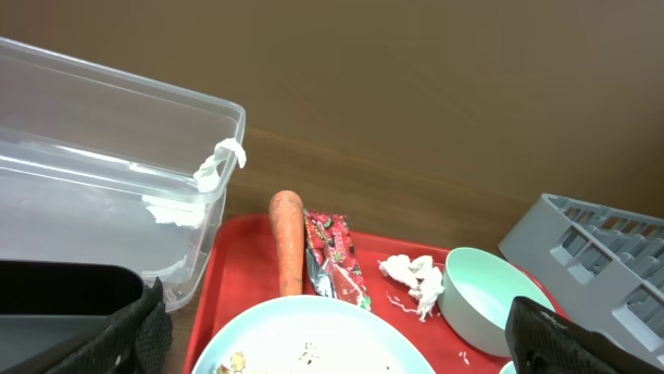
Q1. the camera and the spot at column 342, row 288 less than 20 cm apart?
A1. No

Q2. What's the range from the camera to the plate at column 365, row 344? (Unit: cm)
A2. 28.9 cm

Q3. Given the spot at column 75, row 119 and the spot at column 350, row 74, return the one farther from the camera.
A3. The spot at column 350, row 74

